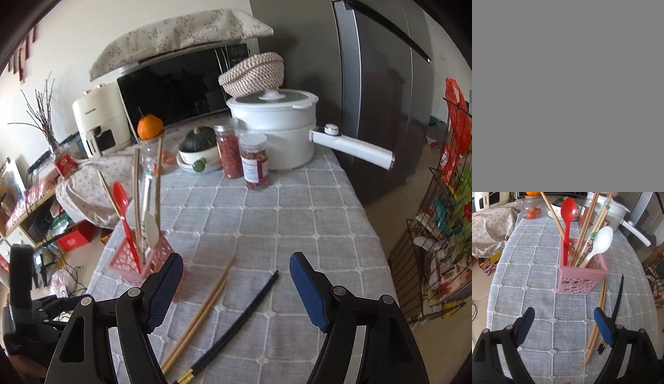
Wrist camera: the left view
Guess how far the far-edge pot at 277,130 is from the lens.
approximately 360 millimeters
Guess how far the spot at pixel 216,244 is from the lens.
approximately 324 millimeters
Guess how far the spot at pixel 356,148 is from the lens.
approximately 314 millimeters
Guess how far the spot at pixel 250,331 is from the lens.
approximately 204 millimeters
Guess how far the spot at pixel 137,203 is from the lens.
approximately 214 millimeters
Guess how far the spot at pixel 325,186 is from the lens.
approximately 382 millimeters
